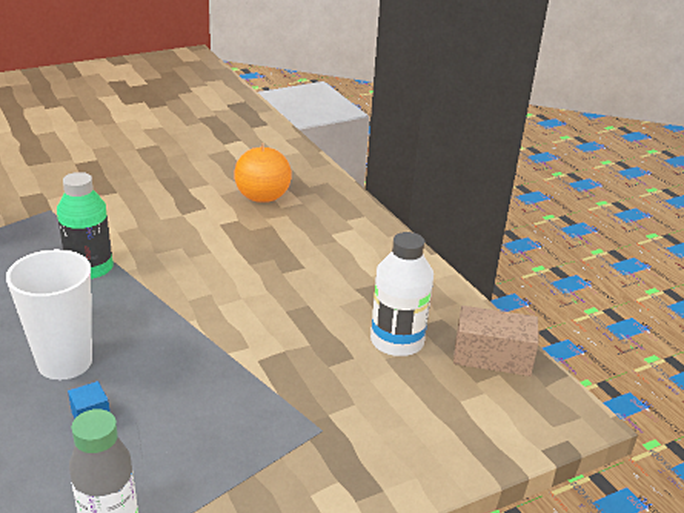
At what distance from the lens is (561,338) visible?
2.204m

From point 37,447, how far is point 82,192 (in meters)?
0.288

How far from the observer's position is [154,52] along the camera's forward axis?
5.021 ft

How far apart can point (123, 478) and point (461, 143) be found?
4.579 ft

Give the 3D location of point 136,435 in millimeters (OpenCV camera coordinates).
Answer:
(-183, 159, 739)

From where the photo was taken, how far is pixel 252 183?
105.8 cm

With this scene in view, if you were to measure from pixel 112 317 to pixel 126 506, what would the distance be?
307mm

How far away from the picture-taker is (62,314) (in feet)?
2.445

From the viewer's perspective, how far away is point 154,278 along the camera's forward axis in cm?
94.3

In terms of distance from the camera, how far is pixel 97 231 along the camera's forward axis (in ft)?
2.983

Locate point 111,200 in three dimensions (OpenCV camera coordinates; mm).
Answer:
(-298, -72, 1083)

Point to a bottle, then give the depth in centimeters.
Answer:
(401, 297), 81.3 centimeters

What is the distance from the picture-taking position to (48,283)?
0.797 meters

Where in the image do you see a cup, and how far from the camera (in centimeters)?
(54,314), 74.2 centimeters

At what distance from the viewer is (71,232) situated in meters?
0.901

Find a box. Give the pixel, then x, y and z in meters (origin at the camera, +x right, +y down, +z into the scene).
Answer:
[497,340], at (0.149, 0.081, 0.820)
